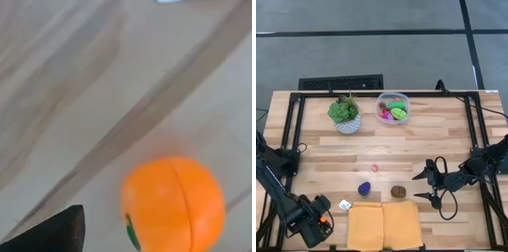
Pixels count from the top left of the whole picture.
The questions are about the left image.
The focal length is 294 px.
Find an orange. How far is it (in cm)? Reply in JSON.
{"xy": [173, 221], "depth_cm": 12.8}
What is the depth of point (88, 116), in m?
0.159
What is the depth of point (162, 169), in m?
0.138
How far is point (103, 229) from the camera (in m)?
0.182
